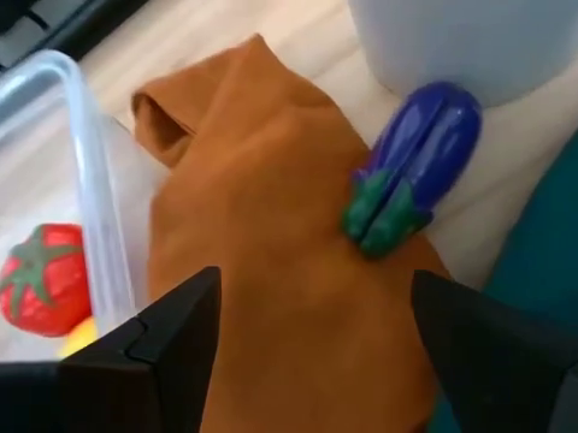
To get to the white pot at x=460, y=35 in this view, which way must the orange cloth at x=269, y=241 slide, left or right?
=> right
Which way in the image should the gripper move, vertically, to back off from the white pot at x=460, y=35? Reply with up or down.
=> down
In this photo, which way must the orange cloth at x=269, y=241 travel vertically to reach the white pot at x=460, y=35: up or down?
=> up
